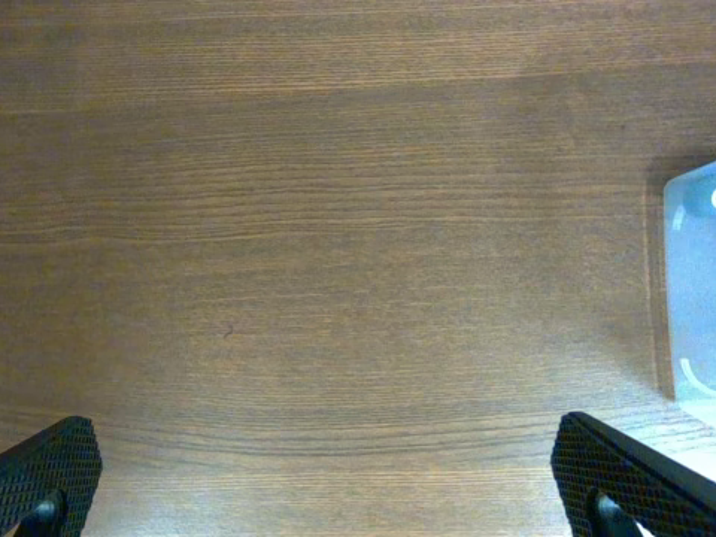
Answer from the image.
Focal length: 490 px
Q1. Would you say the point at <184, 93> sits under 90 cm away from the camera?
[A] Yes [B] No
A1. A

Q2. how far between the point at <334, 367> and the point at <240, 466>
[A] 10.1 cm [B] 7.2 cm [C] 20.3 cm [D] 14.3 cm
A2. A

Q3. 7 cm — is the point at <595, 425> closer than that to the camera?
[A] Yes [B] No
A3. B

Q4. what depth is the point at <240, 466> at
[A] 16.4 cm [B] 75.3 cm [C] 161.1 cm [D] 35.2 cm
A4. D

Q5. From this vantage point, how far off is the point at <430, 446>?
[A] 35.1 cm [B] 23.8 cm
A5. A

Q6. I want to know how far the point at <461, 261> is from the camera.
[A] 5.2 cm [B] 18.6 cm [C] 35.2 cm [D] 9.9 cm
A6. C

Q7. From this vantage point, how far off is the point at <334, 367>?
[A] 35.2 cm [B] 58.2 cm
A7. A

